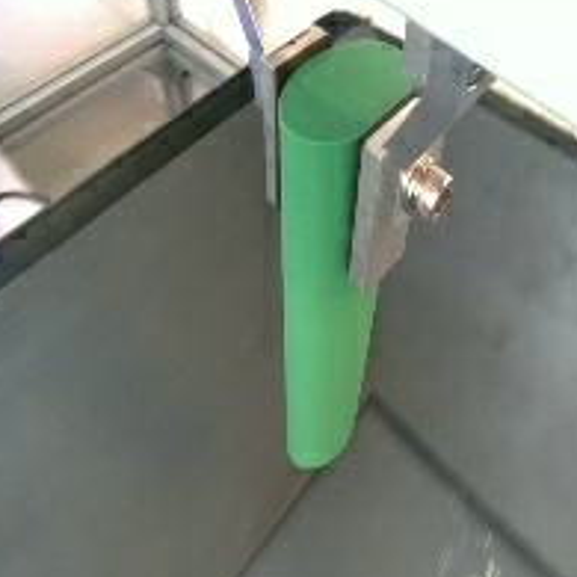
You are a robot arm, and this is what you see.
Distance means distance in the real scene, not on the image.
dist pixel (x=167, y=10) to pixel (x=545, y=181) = 25 inches
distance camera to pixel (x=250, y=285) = 13 inches
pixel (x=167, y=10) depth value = 30 inches
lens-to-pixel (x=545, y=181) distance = 13 inches
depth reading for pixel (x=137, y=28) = 31 inches
